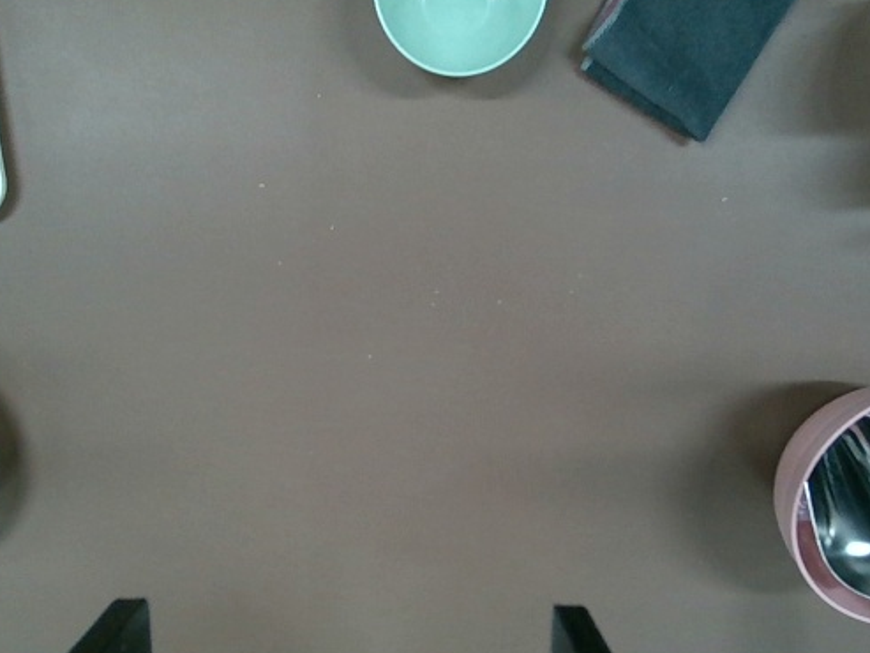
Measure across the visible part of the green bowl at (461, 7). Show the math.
Actual size: about 12.0 cm
Edges: (376, 11), (542, 11)
Size in the image = 542 - 376 = 166 px
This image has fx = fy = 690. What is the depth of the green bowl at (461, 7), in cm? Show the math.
Depth = focal length * actual size / size in the image = 690 * 12.0 / 166 = 49.9 cm
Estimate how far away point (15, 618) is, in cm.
65.9
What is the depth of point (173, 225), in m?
0.56
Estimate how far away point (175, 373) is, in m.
0.59
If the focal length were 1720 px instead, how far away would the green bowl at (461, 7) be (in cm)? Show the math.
Depth = focal length * actual size / size in the image = 1720 * 12.0 / 166 = 124.3 cm
